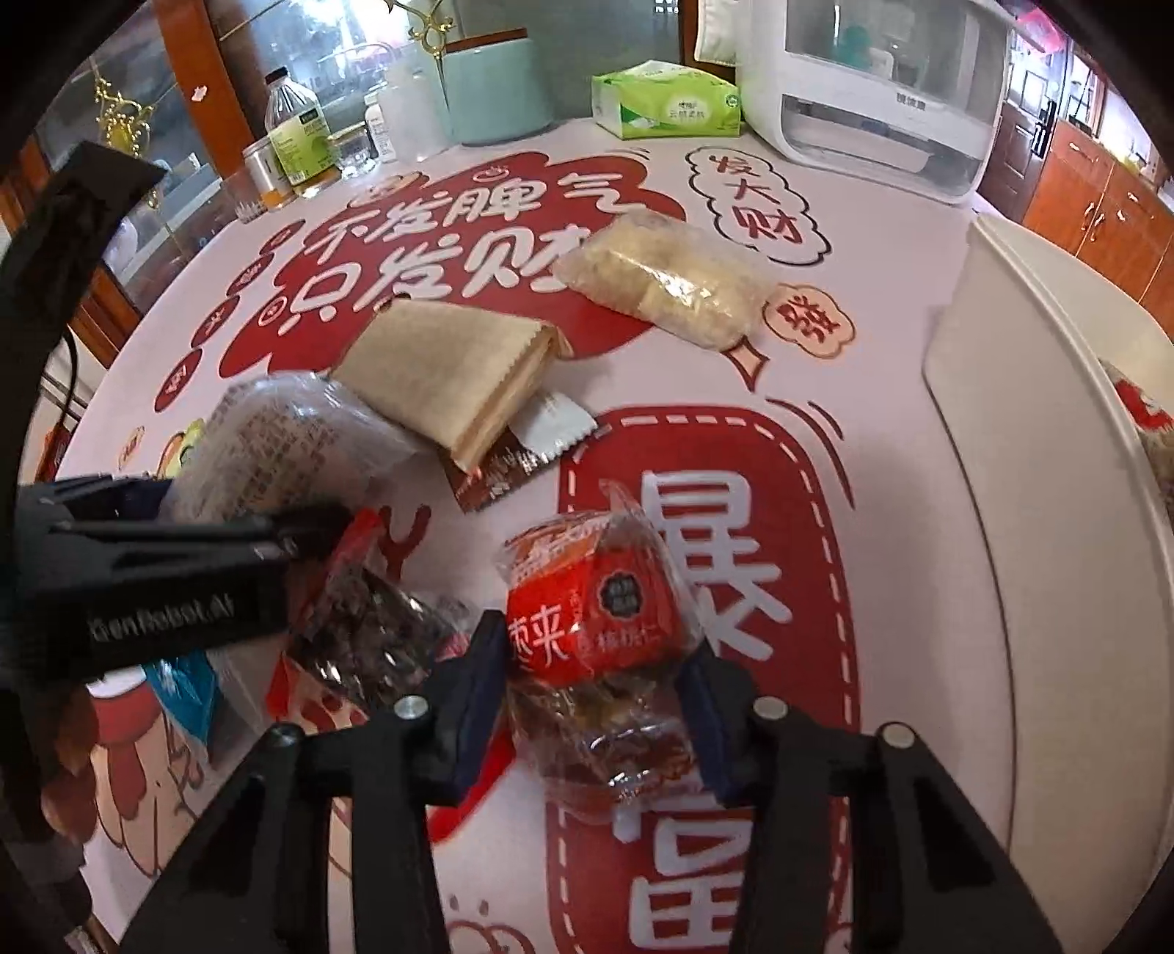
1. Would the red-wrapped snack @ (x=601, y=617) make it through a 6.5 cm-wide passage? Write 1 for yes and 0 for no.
1
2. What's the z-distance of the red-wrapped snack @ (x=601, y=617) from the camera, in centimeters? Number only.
8.8
